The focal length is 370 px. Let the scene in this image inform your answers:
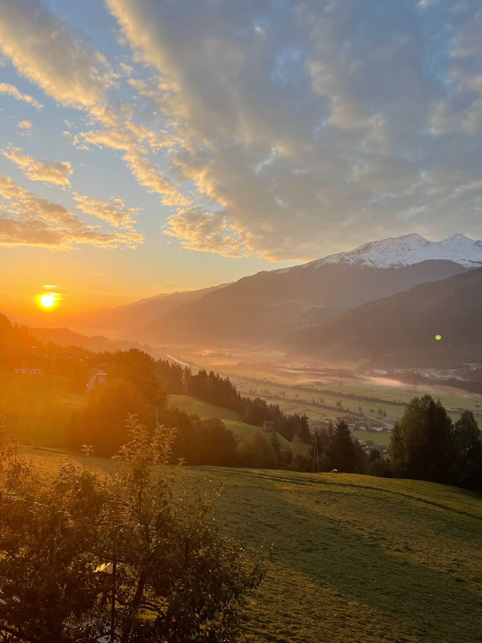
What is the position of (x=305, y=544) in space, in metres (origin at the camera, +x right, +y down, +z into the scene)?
(3.87, 13.40, 22.14)

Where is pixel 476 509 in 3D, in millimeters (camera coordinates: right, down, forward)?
(24357, 19483, 38219)

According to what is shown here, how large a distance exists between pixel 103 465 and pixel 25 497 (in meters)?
31.6

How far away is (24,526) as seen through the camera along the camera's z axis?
22.5ft

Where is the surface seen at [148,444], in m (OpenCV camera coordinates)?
(-2.11, 2.82, 8.46)

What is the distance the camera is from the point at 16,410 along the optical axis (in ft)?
178

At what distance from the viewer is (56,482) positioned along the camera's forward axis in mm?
6973

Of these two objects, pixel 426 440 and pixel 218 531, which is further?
pixel 426 440

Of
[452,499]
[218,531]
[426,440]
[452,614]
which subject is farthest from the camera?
[426,440]

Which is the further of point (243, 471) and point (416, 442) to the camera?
point (416, 442)

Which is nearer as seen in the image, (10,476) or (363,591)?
(10,476)

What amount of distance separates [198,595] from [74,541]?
230cm

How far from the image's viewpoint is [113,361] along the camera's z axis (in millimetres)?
68000

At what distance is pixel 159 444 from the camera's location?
7922mm

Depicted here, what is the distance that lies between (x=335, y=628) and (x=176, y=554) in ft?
34.6

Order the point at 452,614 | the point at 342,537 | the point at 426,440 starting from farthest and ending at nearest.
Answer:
the point at 426,440, the point at 342,537, the point at 452,614

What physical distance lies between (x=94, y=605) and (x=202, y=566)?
6.69 ft

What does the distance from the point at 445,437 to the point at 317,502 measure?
37.1 meters

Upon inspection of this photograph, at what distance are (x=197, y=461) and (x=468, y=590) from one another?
1536 inches

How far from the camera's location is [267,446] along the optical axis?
6078cm

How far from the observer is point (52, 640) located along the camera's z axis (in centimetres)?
642

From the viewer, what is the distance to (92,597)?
6367 mm

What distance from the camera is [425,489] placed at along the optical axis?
4578cm
